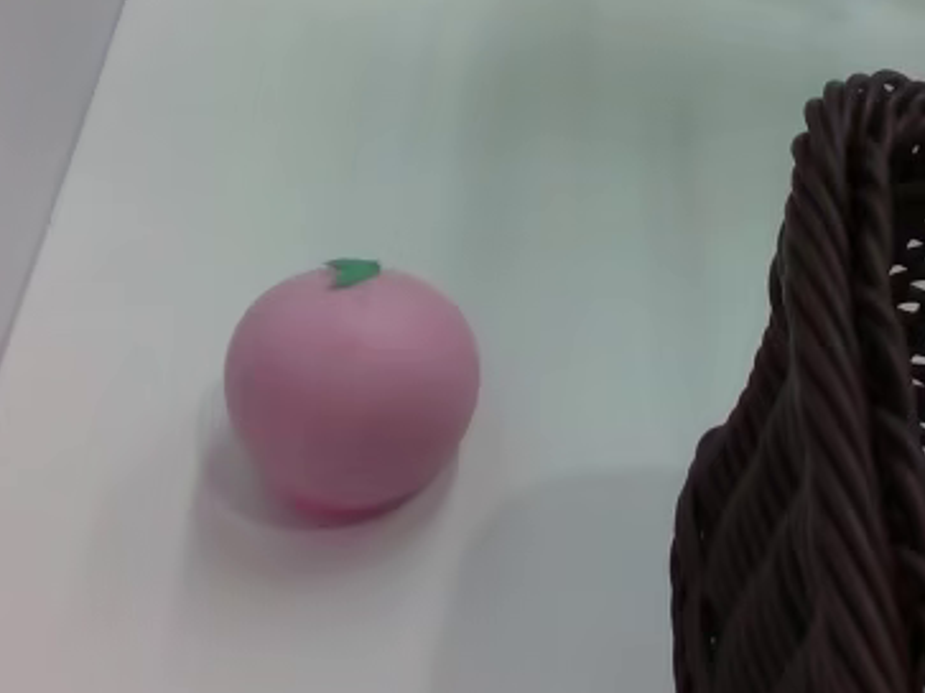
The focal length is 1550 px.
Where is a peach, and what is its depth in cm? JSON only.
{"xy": [350, 388], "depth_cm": 36.4}
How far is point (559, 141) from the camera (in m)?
0.521
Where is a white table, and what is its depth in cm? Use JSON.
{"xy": [617, 39], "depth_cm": 56.5}
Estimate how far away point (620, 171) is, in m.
0.511
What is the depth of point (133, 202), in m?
0.486
